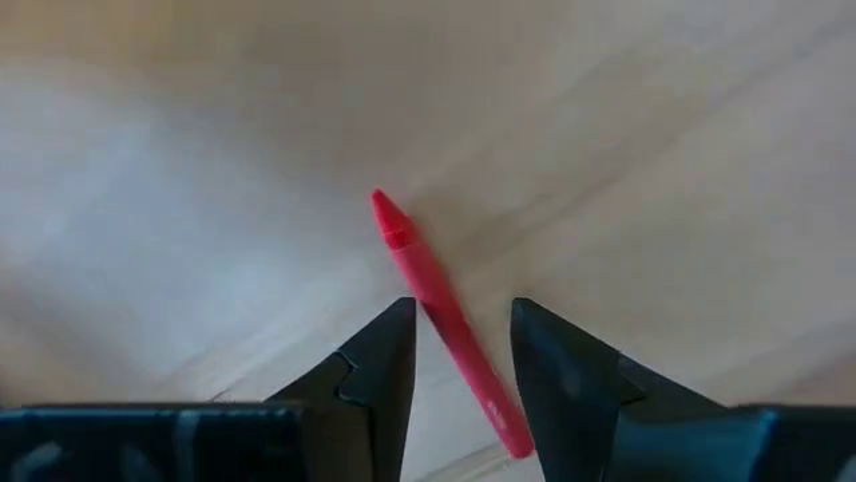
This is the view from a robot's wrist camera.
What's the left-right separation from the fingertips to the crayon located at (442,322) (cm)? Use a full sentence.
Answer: To line the gripper up with the crayon located at (442,322), it needs to move 0.7 cm to the left.
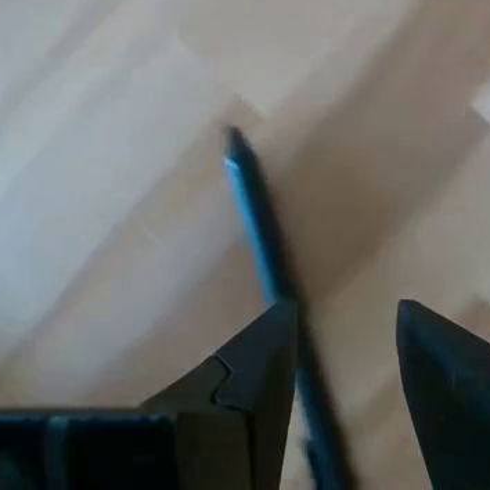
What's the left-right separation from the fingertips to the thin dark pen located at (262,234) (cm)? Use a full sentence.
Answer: To line the gripper up with the thin dark pen located at (262,234), it needs to move 2.8 cm to the left.
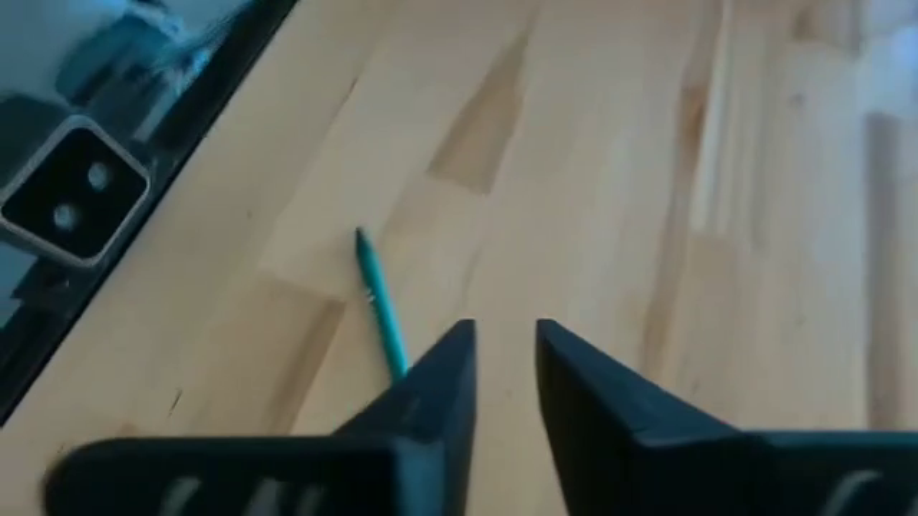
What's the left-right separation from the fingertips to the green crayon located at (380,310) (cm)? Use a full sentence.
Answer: To line the gripper up with the green crayon located at (380,310), it needs to move 4.6 cm to the left.
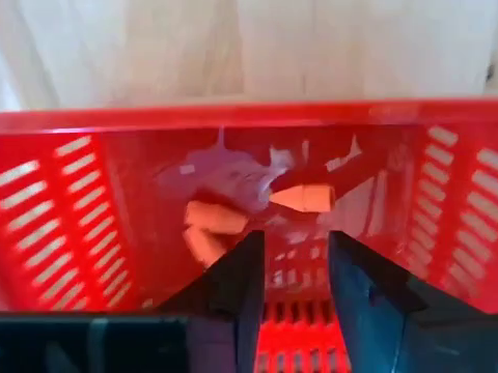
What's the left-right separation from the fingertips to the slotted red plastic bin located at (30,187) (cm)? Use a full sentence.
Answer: To line the gripper up with the slotted red plastic bin located at (30,187), it needs to move 8.7 cm to the left.
